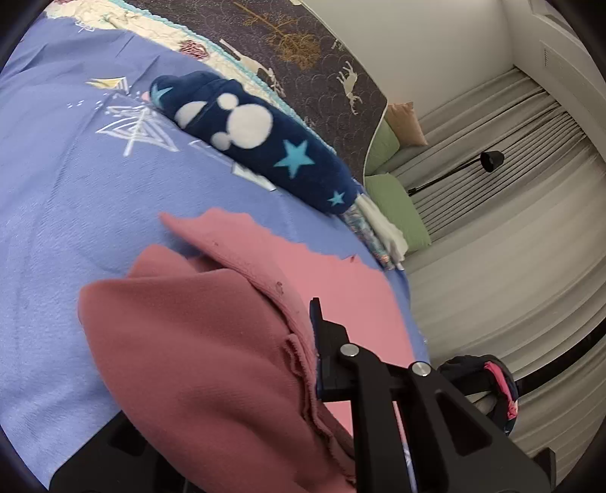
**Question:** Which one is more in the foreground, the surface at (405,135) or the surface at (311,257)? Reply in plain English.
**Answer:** Comparing the surface at (405,135) with the surface at (311,257), the nearer to the camera is the surface at (311,257).

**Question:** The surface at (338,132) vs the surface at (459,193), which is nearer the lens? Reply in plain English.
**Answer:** Between the surface at (338,132) and the surface at (459,193), the one more in the foreground is the surface at (338,132).

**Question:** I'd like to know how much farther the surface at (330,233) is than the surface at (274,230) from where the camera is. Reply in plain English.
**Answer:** Relative to the surface at (274,230), the surface at (330,233) is further back by 12.3 cm.

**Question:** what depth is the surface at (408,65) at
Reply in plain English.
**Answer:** Relative to the camera, the surface at (408,65) sits at a depth of 101.4 cm.

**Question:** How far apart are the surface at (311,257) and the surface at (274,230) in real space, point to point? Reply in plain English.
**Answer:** The real-world distance between the surface at (311,257) and the surface at (274,230) is approximately 5.3 cm.

